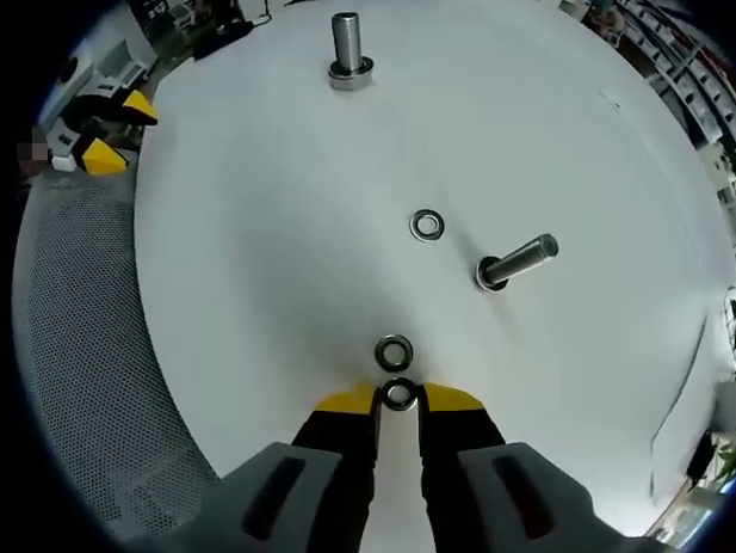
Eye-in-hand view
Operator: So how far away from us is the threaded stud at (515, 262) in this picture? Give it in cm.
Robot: 9.1 centimetres.
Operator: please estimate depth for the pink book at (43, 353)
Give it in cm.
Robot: Not found.
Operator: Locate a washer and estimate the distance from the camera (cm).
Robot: (400, 395), 12.1 centimetres
